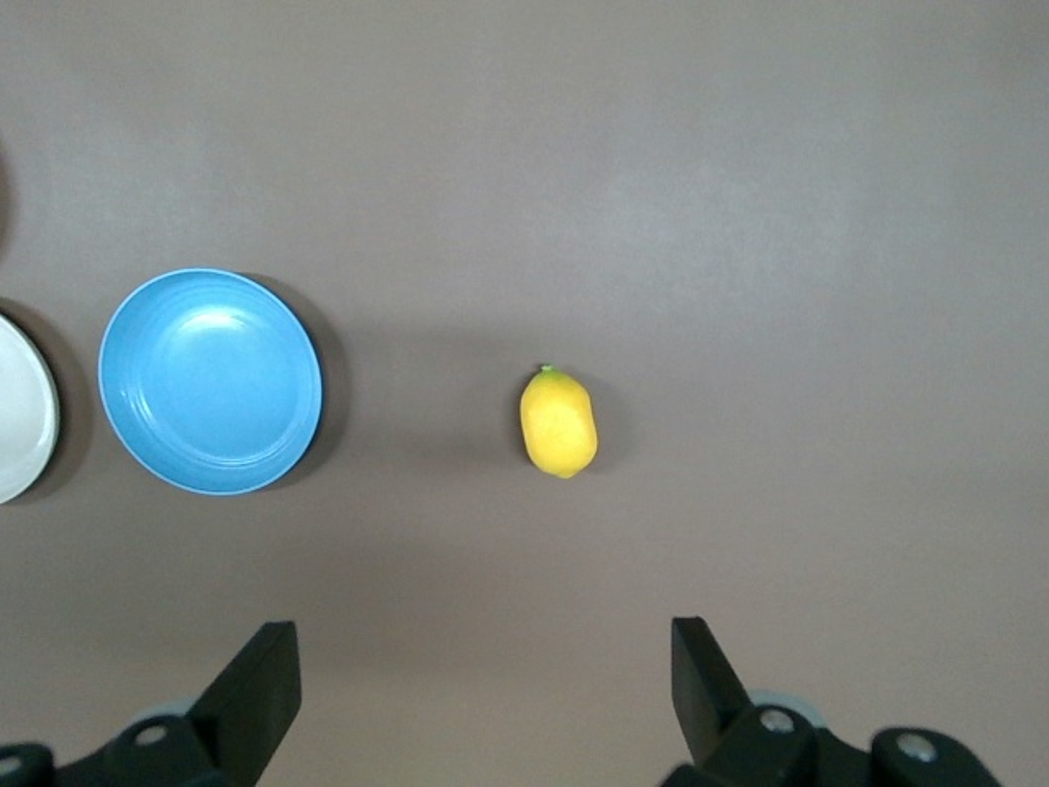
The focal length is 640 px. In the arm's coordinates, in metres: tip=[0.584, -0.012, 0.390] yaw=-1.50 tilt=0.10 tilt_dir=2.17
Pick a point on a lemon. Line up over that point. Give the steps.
Lemon: pixel (559, 427)
Where the gripper would land: (547, 401)
Gap right in the picture ≈ 0.010 m
Gap up in the picture ≈ -0.020 m
Picture right, in the arm's axes = (cos(yaw), sin(yaw)) = (cos(-1.50), sin(-1.50)) = (0.071, -0.997)
Picture up, in the arm's axes = (-sin(yaw), cos(yaw)) = (0.997, 0.071)
Move = gap right × picture right + gap up × picture up = 0.010 × (0.071, -0.997) + (-0.020) × (0.997, 0.071) = (-0.019, -0.011) m
New position = tip + move = (0.584, -0.012) + (-0.019, -0.011) = (0.565, -0.023) m
Length of the move = √((-0.019)² + (-0.011)²) = 0.022 m
Lined up to begin with (within 0.02 m)? 0.022 ≥ 0.02, so no
